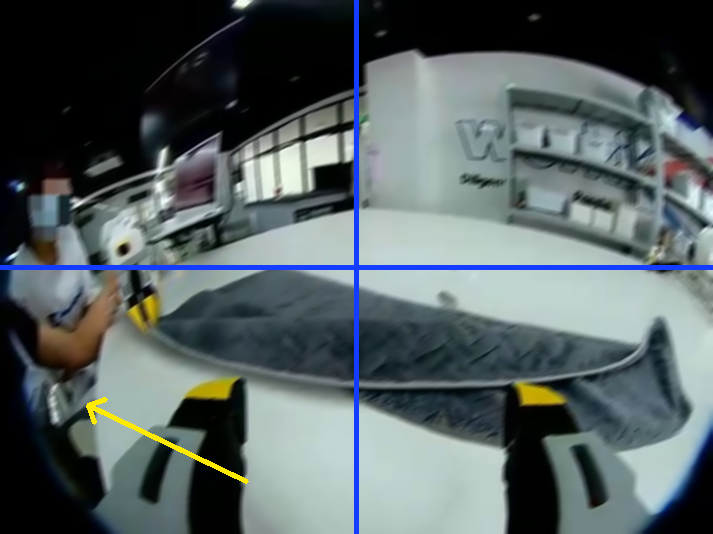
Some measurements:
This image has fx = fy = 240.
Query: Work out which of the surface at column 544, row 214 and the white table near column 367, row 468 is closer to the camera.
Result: The white table near column 367, row 468
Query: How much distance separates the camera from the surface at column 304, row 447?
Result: 0.14 m
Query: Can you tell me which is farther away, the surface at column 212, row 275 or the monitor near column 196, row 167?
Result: The monitor near column 196, row 167
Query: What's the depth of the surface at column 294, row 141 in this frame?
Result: 4.04 m
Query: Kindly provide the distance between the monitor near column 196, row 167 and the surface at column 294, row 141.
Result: 4.34 m
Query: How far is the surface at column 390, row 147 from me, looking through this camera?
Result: 2.43 m
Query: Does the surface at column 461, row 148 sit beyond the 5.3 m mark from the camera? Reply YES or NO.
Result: NO
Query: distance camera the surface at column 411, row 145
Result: 2.32 m
